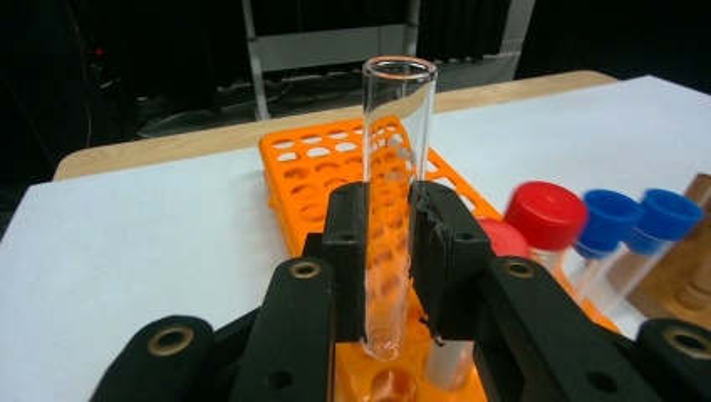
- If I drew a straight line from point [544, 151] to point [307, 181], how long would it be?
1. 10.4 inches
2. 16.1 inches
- 1
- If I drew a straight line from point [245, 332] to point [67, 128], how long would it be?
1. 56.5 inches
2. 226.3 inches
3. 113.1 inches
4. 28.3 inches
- 1
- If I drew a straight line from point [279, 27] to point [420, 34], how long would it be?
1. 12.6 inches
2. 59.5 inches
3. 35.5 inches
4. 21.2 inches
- 3
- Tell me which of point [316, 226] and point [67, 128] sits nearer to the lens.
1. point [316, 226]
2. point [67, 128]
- 1
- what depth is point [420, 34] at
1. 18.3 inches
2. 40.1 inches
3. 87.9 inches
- 3
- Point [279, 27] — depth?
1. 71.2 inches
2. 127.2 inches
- 1
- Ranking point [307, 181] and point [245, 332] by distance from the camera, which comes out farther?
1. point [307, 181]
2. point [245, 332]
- 1
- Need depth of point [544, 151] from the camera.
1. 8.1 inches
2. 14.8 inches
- 2
